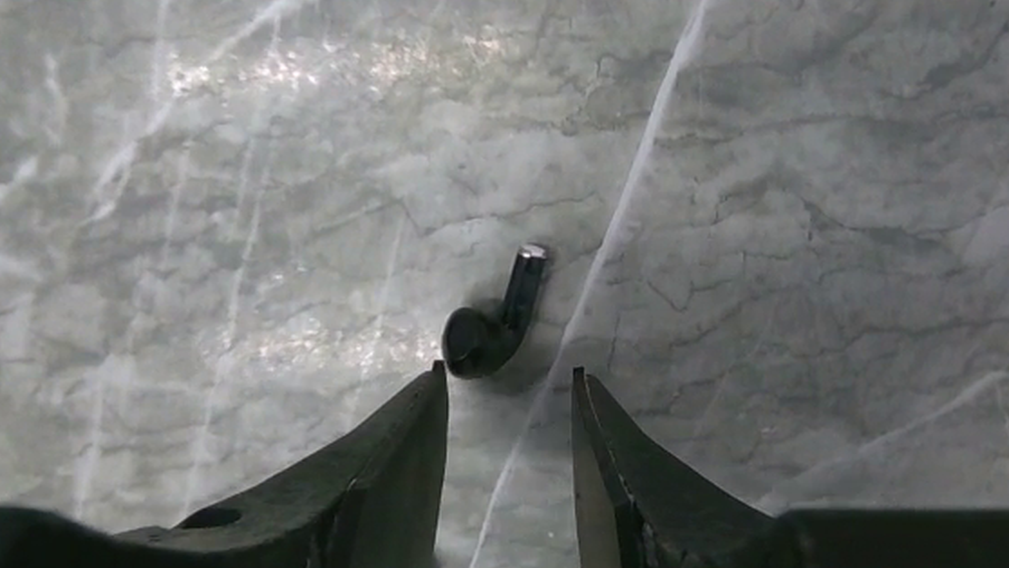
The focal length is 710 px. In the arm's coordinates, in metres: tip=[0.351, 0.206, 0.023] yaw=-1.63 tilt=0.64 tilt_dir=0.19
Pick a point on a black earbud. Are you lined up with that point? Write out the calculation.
Black earbud: at (480, 340)
Spot straight below the gripper: (517, 371)
Error right in the image ≈ -0.006 m
Error up in the image ≈ 0.011 m
Image right, in the arm's axes = (cos(yaw), sin(yaw)) = (cos(-1.63), sin(-1.63)) = (-0.059, -0.998)
Image up, in the arm's axes = (-sin(yaw), cos(yaw)) = (0.998, -0.059)
Move = error right × image right + error up × image up = -0.006 × (-0.059, -0.998) + 0.011 × (0.998, -0.059) = (0.011, 0.005) m
Target = tip + move = (0.351, 0.206) + (0.011, 0.005) = (0.362, 0.211) m
Distance to move = √(0.011² + 0.005²) = 0.012 m
Lined up (within 0.02 m)? 0.012 < 0.02, so yes
